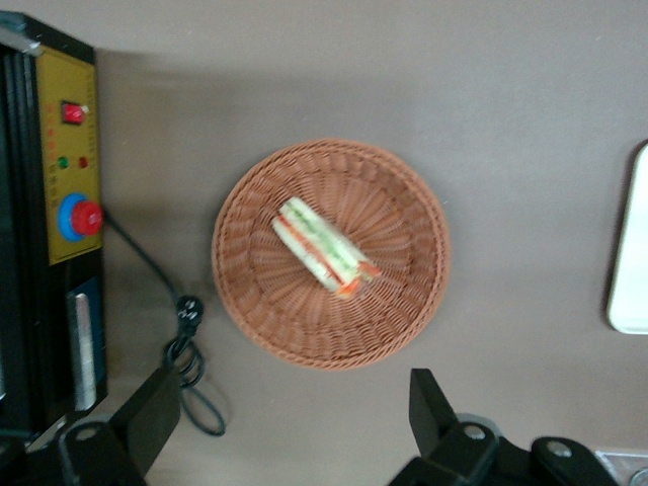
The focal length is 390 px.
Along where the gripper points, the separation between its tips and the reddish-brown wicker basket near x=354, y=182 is 36 centimetres.
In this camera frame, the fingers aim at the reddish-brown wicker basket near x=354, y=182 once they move up.
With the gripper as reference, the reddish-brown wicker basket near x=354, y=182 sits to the right.
